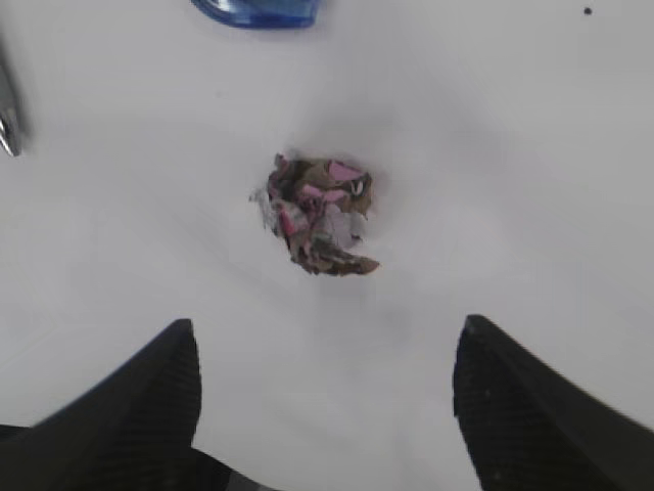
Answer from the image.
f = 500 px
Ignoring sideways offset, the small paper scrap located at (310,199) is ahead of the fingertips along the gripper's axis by 5.1 cm.
